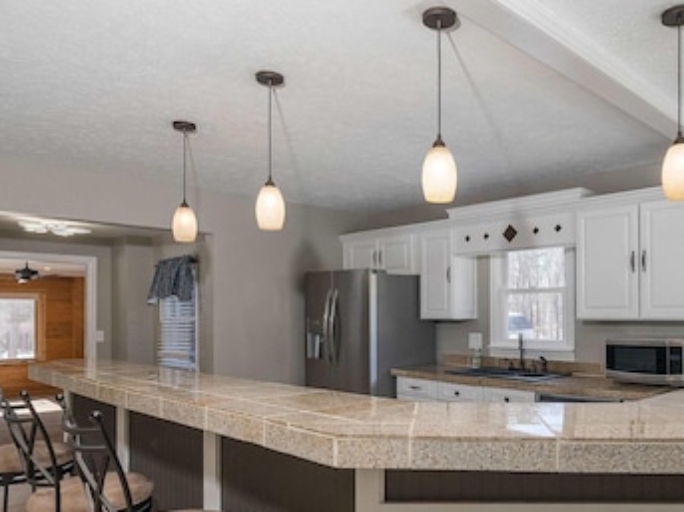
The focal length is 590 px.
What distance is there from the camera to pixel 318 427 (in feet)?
4.66

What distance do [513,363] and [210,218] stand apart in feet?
8.89

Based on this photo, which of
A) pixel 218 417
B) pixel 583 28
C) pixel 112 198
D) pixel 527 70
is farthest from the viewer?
pixel 112 198

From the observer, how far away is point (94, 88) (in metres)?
2.92

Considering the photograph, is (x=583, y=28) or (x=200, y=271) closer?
(x=583, y=28)

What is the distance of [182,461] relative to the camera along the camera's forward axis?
7.81 ft

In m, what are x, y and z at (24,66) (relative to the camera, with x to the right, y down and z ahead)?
(-1.28, -0.76, 2.71)

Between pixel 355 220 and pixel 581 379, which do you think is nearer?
pixel 581 379

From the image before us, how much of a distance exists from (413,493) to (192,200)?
388 centimetres

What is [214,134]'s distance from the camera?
3.57 meters

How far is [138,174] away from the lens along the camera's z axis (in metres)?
4.57

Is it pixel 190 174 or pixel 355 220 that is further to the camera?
pixel 355 220

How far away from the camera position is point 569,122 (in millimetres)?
3150

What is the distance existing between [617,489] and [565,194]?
2877mm

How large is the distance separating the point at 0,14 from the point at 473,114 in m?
2.01

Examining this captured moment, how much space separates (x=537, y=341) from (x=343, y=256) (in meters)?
2.15

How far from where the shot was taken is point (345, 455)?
129 cm

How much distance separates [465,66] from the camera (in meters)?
2.53

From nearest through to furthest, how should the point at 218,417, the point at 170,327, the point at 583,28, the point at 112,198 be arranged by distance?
the point at 218,417, the point at 583,28, the point at 112,198, the point at 170,327

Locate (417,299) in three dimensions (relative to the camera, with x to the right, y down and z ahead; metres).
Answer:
(0.67, 0.39, 5.07)

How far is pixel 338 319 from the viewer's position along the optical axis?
4.92 metres

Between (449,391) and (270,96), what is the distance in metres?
2.51

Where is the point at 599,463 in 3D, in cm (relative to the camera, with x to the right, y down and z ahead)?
(55, 44, 117)
